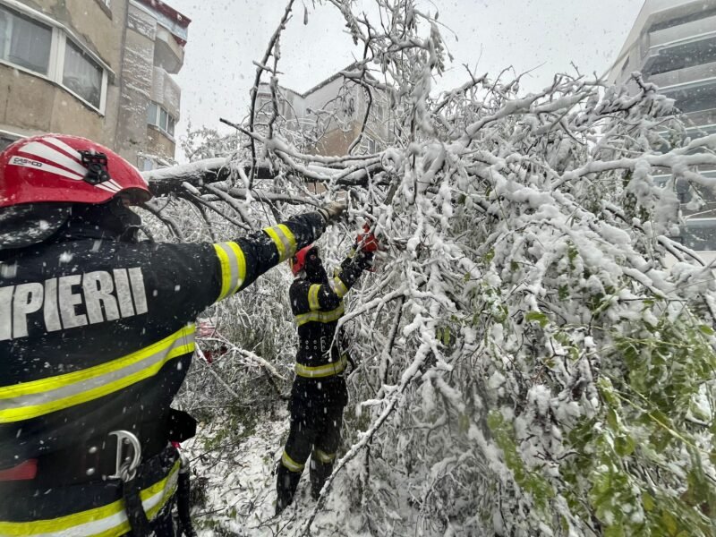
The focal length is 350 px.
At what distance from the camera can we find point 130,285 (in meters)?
1.17

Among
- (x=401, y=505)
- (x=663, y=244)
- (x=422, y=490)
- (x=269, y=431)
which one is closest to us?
(x=663, y=244)

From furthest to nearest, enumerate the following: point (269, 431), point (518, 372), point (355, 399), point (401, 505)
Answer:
point (269, 431), point (355, 399), point (401, 505), point (518, 372)

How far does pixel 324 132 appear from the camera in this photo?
3744mm

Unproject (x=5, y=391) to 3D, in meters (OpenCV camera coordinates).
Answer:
(-1.02, 0.36, 1.01)

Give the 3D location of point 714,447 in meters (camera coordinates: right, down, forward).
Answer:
(0.82, 0.41, 0.80)

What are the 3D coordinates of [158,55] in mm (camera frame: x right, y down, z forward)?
(-10537, -11247, 18359)

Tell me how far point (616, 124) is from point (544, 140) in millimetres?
469

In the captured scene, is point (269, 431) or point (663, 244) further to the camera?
point (269, 431)

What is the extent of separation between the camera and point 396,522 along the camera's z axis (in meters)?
2.42

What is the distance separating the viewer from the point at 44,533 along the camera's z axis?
3.55 ft

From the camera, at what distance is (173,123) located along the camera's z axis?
18859 mm

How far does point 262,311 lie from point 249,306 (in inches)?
10.3

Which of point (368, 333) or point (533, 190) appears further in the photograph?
point (368, 333)

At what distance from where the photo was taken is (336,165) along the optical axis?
2340mm

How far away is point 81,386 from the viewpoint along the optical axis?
1098mm

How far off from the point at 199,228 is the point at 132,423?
15.8ft

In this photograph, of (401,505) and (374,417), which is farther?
(401,505)

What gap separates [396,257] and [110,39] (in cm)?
1263

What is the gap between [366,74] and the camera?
210cm

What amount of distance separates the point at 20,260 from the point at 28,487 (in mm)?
705

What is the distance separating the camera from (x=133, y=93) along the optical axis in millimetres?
14219

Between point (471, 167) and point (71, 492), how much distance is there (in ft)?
6.47
